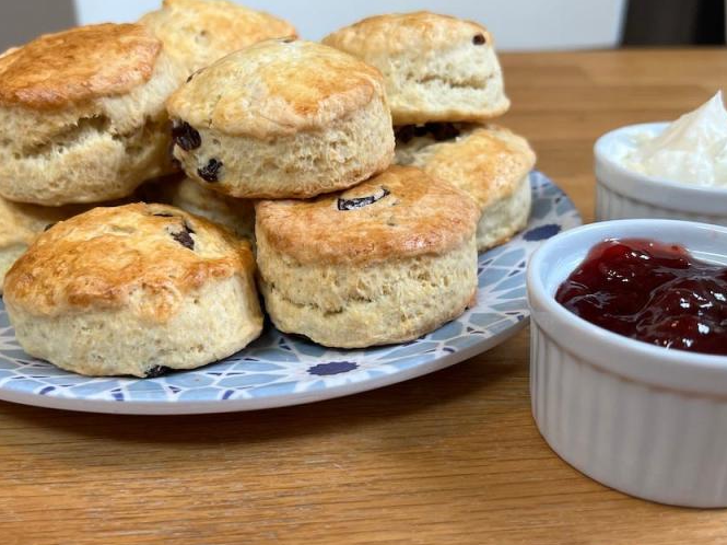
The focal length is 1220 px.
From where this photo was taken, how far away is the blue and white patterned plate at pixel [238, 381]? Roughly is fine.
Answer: 14in.
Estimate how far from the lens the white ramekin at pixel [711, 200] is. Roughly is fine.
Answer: 17in.
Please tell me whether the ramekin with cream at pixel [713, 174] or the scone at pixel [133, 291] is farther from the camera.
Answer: The ramekin with cream.
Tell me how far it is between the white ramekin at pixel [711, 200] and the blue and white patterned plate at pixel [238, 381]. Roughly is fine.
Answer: 7in.
